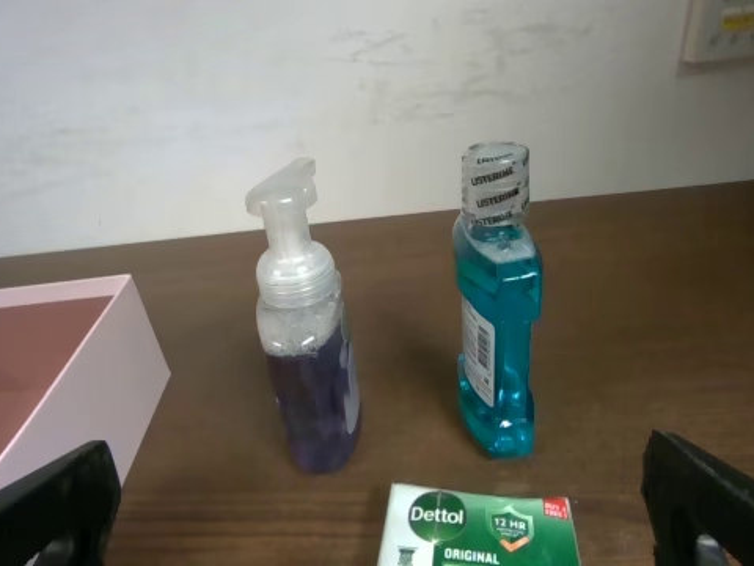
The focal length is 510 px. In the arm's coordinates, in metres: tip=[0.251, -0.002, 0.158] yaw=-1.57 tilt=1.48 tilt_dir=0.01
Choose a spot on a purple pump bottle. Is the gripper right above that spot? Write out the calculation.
Purple pump bottle: at (303, 354)
Going straight down, the gripper lands: below the image
Offset right in the image: about -0.038 m
Offset up in the image: about 0.140 m
Image right, in the arm's axes = (cos(yaw), sin(yaw)) = (cos(-1.57), sin(-1.57)) = (0.001, -1.000)
Image up, in the arm's axes = (-sin(yaw), cos(yaw)) = (1.000, 0.001)
Move = offset right * image right + offset up * image up = -0.038 * (0.001, -1.000) + 0.140 * (1.000, 0.001) = (0.140, 0.038) m
New position = tip + move = (0.251, -0.002) + (0.140, 0.038) = (0.391, 0.036) m
Length of the move = sqrt(0.140^2 + 0.038^2) = 0.145 m
Lined up (within 0.02 m)? 0.145 >= 0.02, so no
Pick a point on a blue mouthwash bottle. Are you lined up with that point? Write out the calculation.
Blue mouthwash bottle: at (495, 315)
Going straight down, the gripper lands: below the image
Offset right in the image: about 0.057 m
Offset up in the image: about 0.139 m
Image right, in the arm's axes = (cos(yaw), sin(yaw)) = (cos(-1.57), sin(-1.57)) = (0.001, -1.000)
Image up, in the arm's axes = (-sin(yaw), cos(yaw)) = (1.000, 0.001)
Move = offset right * image right + offset up * image up = 0.057 * (0.001, -1.000) + 0.139 * (1.000, 0.001) = (0.139, -0.057) m
New position = tip + move = (0.251, -0.002) + (0.139, -0.057) = (0.390, -0.059) m
Length of the move = sqrt(0.139^2 + (-0.057)^2) = 0.150 m
Lined up (within 0.02 m)? 0.150 >= 0.02, so no
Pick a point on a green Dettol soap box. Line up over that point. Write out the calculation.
Green Dettol soap box: at (481, 527)
Going straight down, the gripper lands: below the image
Offset right in the image: about 0.040 m
Offset up in the image: about 0.080 m
Image right, in the arm's axes = (cos(yaw), sin(yaw)) = (cos(-1.57), sin(-1.57)) = (0.001, -1.000)
Image up, in the arm's axes = (-sin(yaw), cos(yaw)) = (1.000, 0.001)
Move = offset right * image right + offset up * image up = 0.040 * (0.001, -1.000) + 0.080 * (1.000, 0.001) = (0.080, -0.040) m
New position = tip + move = (0.251, -0.002) + (0.080, -0.040) = (0.331, -0.042) m
Length of the move = sqrt(0.080^2 + (-0.040)^2) = 0.089 m
Lined up before the move (within 0.02 m)? 0.089 >= 0.02, so no
